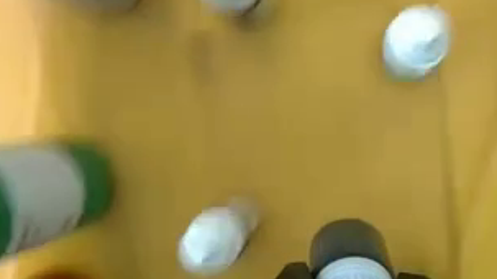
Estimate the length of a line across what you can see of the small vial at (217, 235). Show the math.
Physical size ≈ 1.7 cm
Edges: (193, 219), (240, 250)
Apparent size = √((240 - 193)² + (250 - 219)²) = 56 px
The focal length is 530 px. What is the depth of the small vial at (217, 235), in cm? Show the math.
Distance from the camera = focal length · physical size / apparent size = 530 · 1.7 / 56 = 16.1 cm
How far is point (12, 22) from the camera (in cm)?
19.3
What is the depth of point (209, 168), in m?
0.20
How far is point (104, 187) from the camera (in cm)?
19.1
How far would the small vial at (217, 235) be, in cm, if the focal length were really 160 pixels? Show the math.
Distance from the camera = focal length · physical size / apparent size = 160 · 1.7 / 56 = 4.9 cm
